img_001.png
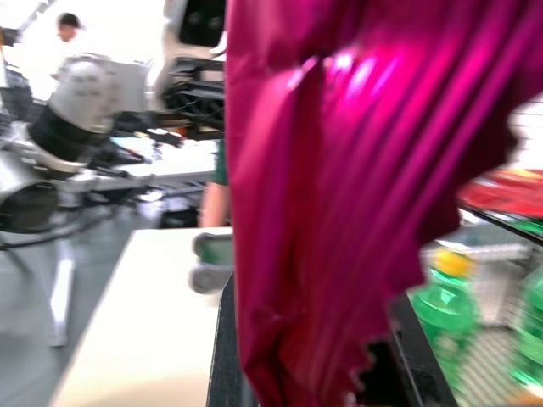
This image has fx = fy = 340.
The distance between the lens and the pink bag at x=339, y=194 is 6 centimeters.
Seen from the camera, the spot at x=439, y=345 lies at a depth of 28 centimeters.
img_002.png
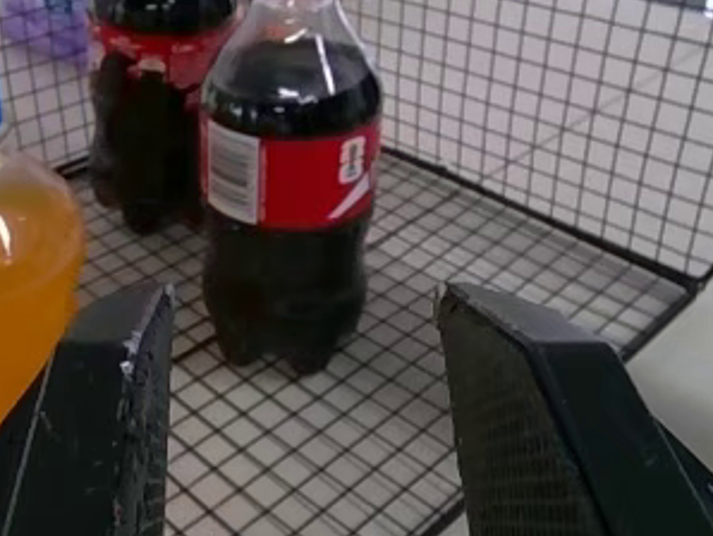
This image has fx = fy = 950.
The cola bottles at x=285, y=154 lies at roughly 29 centimeters from the camera.
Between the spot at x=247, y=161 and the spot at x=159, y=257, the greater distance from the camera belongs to the spot at x=159, y=257.
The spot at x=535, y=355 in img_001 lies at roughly 32 centimeters from the camera.
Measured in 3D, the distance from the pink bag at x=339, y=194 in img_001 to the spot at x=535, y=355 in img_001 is 38 centimeters.
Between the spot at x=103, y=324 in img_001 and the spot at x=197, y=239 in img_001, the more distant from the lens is the spot at x=197, y=239 in img_001.
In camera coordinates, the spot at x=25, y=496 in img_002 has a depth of 6 centimeters.
